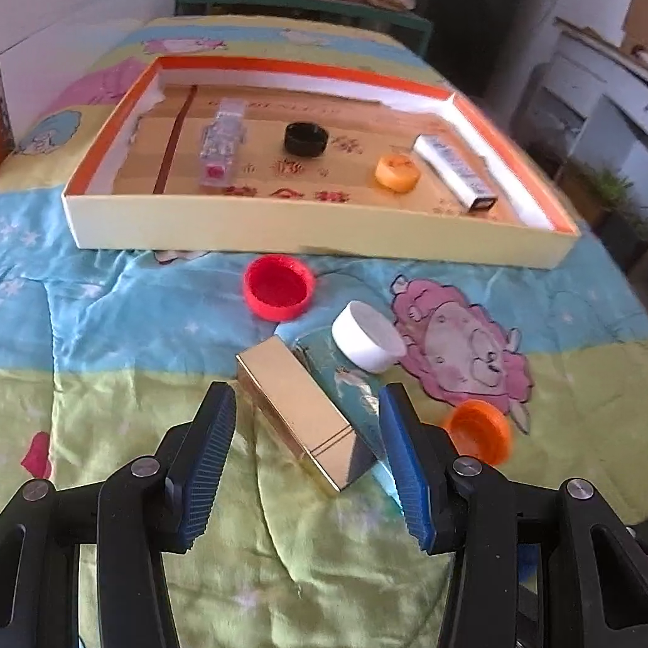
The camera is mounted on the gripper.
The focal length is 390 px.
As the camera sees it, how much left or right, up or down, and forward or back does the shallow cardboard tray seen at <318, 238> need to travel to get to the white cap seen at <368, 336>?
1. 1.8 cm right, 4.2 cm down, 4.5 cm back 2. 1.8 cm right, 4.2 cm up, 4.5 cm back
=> 1.
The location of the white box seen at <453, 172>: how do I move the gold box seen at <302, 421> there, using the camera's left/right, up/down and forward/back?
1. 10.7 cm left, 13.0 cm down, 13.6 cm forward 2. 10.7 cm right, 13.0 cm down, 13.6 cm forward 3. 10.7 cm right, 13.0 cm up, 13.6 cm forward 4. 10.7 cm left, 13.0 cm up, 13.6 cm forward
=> 3.
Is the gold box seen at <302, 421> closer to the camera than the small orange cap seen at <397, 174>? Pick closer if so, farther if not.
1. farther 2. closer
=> 2.
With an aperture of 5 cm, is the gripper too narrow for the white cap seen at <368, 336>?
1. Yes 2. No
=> 2.
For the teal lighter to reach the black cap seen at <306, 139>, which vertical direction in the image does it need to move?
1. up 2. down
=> 1.
